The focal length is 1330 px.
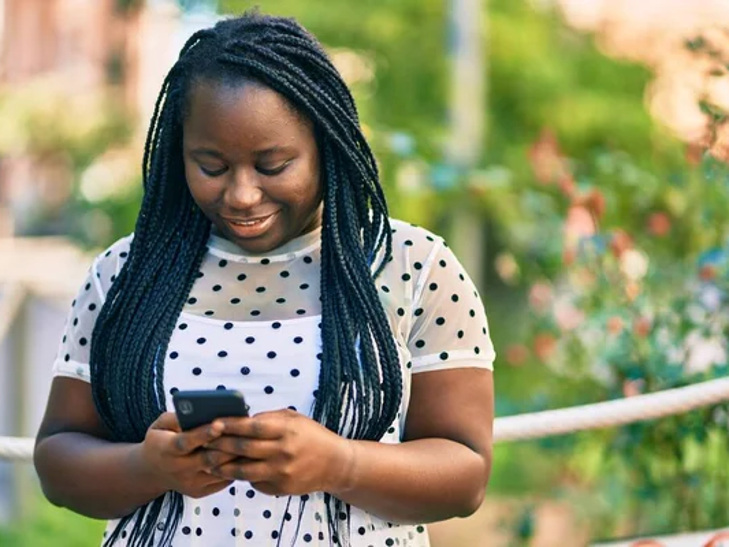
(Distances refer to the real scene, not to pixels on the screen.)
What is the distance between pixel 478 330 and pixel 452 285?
0.24 ft

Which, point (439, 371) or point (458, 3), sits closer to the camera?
point (439, 371)

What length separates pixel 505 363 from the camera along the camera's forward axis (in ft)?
20.8

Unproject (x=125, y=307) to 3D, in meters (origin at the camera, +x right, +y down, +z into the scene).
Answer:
(-0.33, 0.05, 1.82)

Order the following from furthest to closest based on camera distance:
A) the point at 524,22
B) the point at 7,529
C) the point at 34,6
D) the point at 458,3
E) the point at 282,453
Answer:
the point at 34,6
the point at 524,22
the point at 458,3
the point at 7,529
the point at 282,453

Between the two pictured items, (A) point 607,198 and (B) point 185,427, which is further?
(A) point 607,198

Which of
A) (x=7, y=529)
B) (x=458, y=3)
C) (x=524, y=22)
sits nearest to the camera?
(x=7, y=529)

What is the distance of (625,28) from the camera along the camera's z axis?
28.5ft

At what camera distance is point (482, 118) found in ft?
25.0

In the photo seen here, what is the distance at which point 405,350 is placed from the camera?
1.80 m

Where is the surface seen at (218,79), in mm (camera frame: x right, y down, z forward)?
(-191, -252, 1734)

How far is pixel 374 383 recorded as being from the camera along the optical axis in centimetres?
175

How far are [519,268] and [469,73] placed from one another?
258cm

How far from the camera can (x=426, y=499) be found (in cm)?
174

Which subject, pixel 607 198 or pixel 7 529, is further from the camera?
pixel 7 529

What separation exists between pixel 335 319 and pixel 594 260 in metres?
2.37

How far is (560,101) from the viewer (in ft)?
25.7

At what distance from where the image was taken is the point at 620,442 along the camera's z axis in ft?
11.9

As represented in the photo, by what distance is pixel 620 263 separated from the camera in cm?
396

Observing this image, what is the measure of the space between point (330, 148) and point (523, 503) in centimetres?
325

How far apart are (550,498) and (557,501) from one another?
26cm

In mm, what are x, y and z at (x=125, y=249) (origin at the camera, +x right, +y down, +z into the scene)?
(-347, -35, 1929)

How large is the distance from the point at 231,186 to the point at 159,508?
1.47ft
